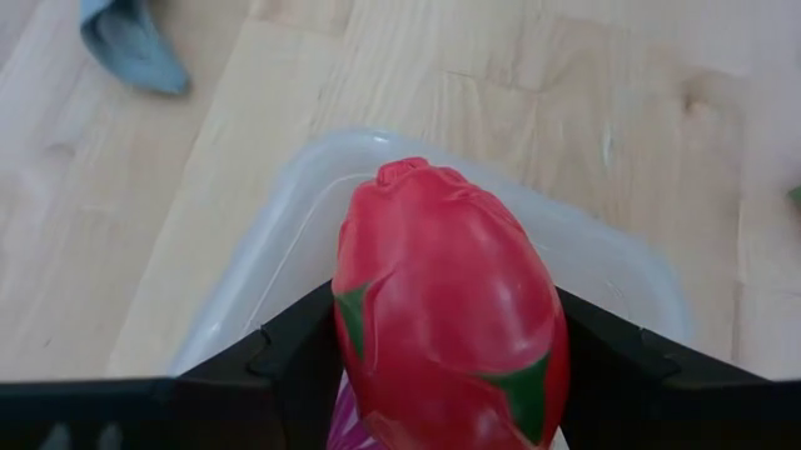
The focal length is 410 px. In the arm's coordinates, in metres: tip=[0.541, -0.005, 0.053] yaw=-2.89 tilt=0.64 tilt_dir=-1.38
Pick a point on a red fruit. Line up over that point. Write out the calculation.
Red fruit: at (446, 326)
Spot straight below the gripper: (441, 299)
Gap right in the image ≈ -0.004 m
Gap up in the image ≈ -0.009 m
Image right, in the arm's axes = (cos(yaw), sin(yaw)) = (cos(-2.89), sin(-2.89)) = (-0.969, -0.249)
Image up, in the arm's axes = (-sin(yaw), cos(yaw)) = (0.249, -0.969)
Move = gap right × image right + gap up × image up = -0.004 × (-0.969, -0.249) + (-0.009) × (0.249, -0.969) = (0.002, 0.010) m
Goal = tip + move = (0.541, -0.005) + (0.002, 0.010) = (0.543, 0.005) m
Distance to move = √(0.002² + 0.010²) = 0.010 m
Already lined up (within 0.02 m)? 0.010 < 0.02, so yes
